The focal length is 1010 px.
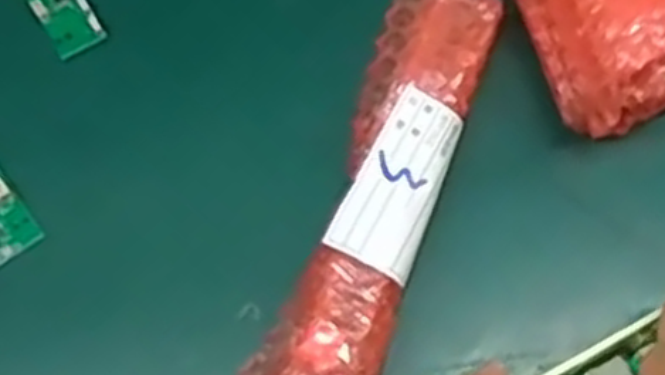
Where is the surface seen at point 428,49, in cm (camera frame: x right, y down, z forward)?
(3.8, -5.4, 39.9)

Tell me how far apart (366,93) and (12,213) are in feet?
0.482

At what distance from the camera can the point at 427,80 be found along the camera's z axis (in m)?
0.396

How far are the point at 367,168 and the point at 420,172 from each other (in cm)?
2.0

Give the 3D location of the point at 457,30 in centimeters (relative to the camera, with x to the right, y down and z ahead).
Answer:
(5.0, -6.2, 40.3)

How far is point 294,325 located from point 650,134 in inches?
6.40

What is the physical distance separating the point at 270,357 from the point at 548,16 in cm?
16.7

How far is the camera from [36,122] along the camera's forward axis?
0.432 m

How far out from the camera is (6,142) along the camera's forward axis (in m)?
0.428

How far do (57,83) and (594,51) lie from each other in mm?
218

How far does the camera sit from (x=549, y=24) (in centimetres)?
38.9

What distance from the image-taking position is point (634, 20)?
0.357 m

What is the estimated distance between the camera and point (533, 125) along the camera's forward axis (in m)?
0.401

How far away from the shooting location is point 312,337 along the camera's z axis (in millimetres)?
365

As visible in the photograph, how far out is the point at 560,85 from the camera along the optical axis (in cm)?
38.7

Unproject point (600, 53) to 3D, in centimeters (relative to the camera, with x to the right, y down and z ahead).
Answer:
(9.9, -4.9, 36.6)

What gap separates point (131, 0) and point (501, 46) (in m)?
0.157

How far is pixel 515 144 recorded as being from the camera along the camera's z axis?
0.402 m
